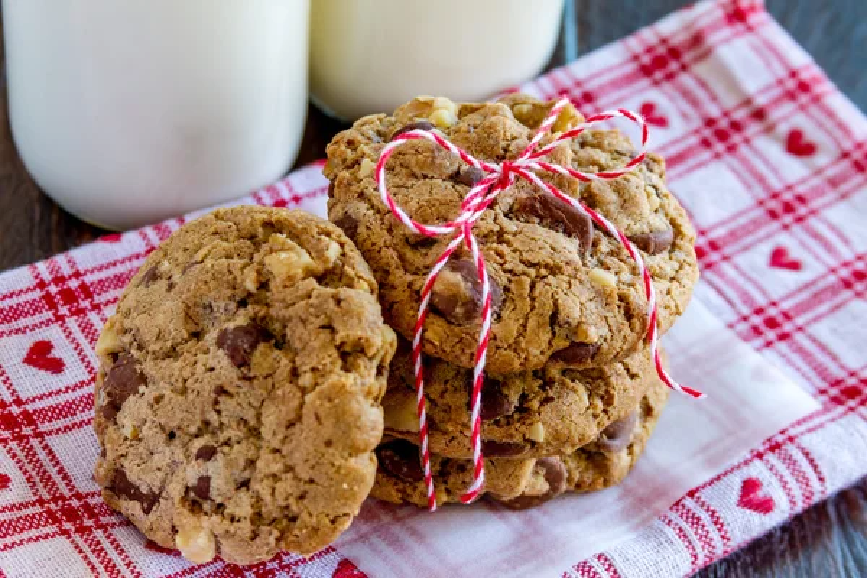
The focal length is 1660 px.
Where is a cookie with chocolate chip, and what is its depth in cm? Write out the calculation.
Position in the image: (515, 237)
Opposite edges: (324, 171), (688, 298)
Size in the image = √((688 - 324)² + (298 - 171)²) = 386 px
Actual size ≈ 8.2 cm
Distance from the camera = focal length × actual size / size in the image = 1660 × 8.2 / 386 = 35.3 cm
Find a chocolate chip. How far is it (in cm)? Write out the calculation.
Position in the image: (557, 217)
Opposite edges: (518, 198), (591, 234)
Size in the image = √((591 - 518)² + (234 - 198)²) = 81 px
Actual size ≈ 1.8 cm
Distance from the camera = focal length × actual size / size in the image = 1660 × 1.8 / 81 = 36.9 cm
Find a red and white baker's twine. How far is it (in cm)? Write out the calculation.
Position in the image: (466, 237)
Opposite edges: (434, 509), (558, 101)
Size in the image = √((558 - 434)² + (509 - 101)²) = 426 px
Actual size ≈ 9.1 cm
Distance from the camera = focal length × actual size / size in the image = 1660 × 9.1 / 426 = 35.5 cm
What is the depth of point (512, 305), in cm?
34.3
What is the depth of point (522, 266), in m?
0.35
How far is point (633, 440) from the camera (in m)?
0.40
